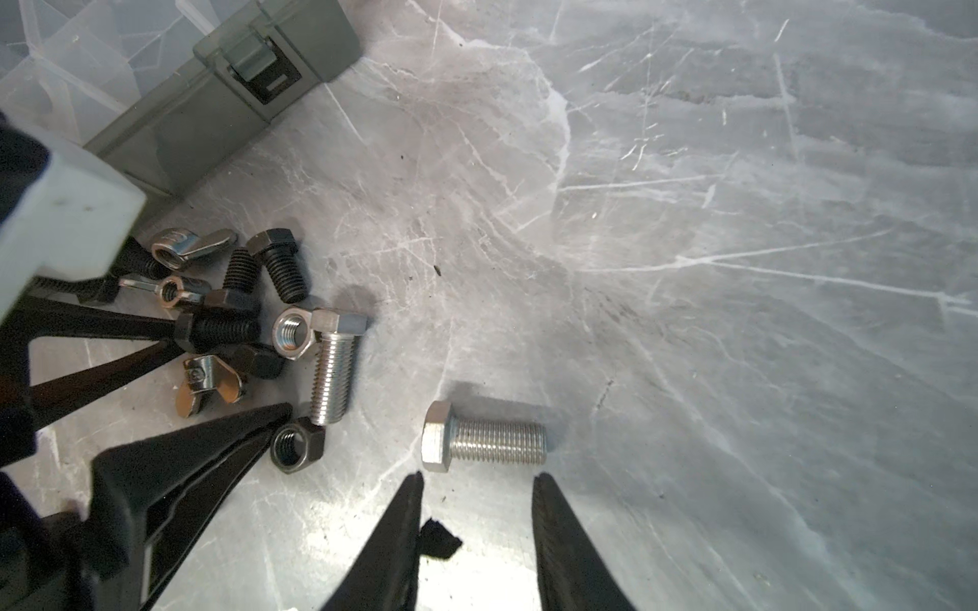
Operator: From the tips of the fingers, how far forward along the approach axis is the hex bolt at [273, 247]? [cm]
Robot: 10.5 cm
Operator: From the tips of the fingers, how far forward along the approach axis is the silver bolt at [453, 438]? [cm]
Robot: 3.7 cm
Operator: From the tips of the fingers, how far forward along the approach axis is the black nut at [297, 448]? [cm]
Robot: 5.6 cm
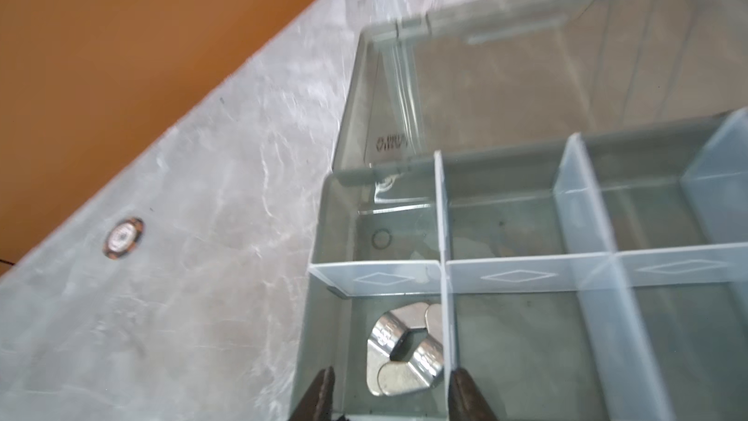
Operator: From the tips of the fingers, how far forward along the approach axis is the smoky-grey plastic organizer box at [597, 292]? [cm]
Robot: 5.4 cm
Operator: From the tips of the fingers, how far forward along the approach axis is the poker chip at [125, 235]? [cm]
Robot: 19.7 cm
